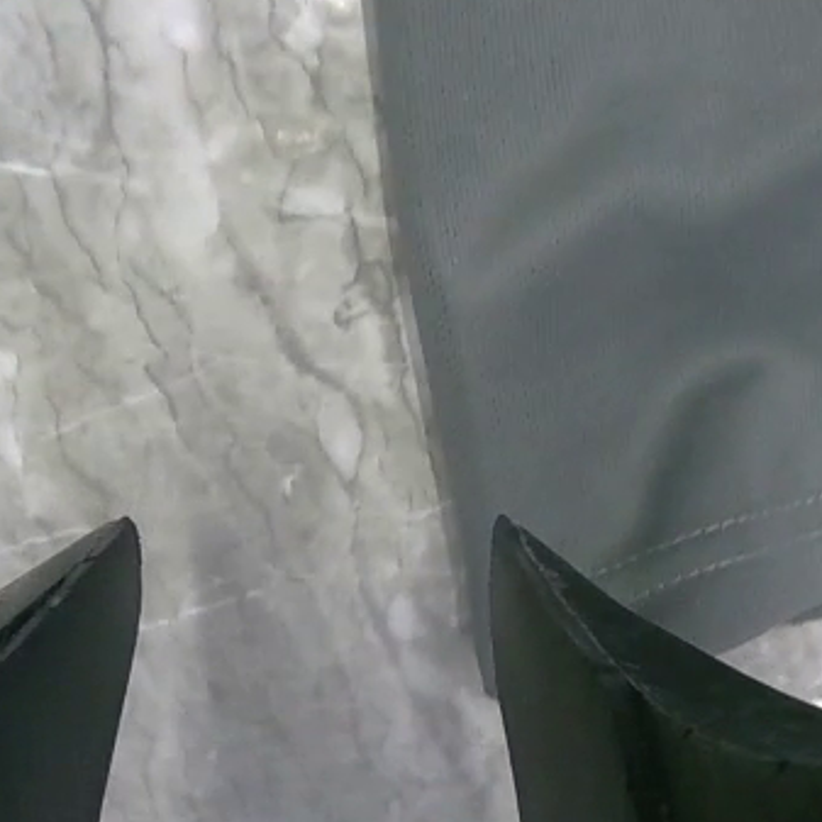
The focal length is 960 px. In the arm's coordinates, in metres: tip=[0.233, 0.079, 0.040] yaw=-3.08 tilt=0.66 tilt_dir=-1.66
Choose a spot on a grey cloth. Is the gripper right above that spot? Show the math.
Grey cloth: pixel (745, 115)
Where the gripper would land: (298, 484)
Offset right in the picture ≈ 0.082 m
Offset up in the picture ≈ 0.067 m
Picture right, in the arm's axes = (cos(yaw), sin(yaw)) = (cos(-3.08), sin(-3.08)) = (-0.998, -0.062)
Picture up, in the arm's axes = (-sin(yaw), cos(yaw)) = (0.062, -0.998)
Move = offset right · picture right + offset up · picture up = 0.082 · (-0.998, -0.062) + 0.067 · (0.062, -0.998) = (-0.078, -0.072) m
Goal = tip + move = (0.233, 0.079) + (-0.078, -0.072) = (0.155, 0.007) m
Distance to move = √((-0.078)² + (-0.072)²) = 0.106 m
Lined up (within 0.02 m)? 0.106 ≥ 0.02, so no
